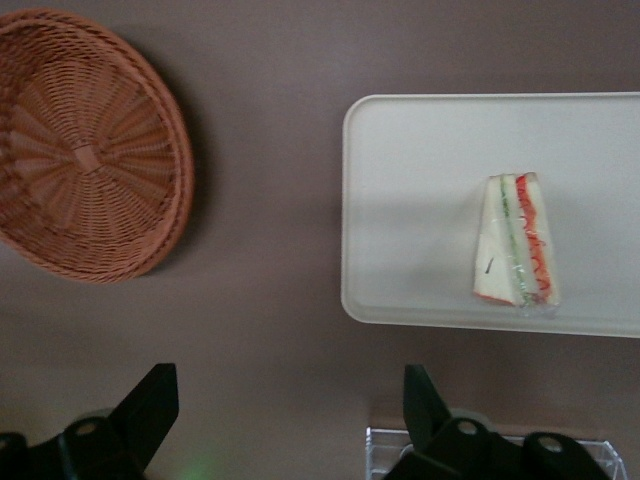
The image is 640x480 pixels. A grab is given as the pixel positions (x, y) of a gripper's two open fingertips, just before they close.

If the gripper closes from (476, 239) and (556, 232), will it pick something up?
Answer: Yes

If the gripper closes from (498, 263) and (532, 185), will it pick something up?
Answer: No

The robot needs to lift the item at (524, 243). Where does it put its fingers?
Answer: [[473, 257], [559, 239]]

